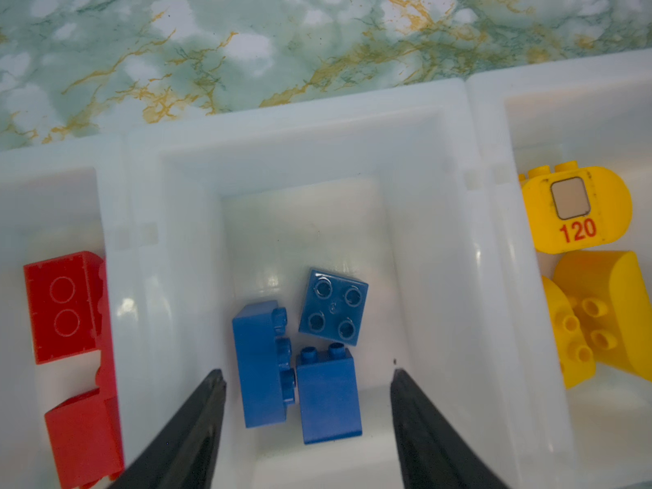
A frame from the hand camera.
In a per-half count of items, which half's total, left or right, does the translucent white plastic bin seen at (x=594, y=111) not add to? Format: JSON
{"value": "left"}
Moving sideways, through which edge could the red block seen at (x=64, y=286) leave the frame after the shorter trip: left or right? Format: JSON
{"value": "left"}
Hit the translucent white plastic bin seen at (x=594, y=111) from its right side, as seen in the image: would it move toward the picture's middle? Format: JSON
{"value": "yes"}
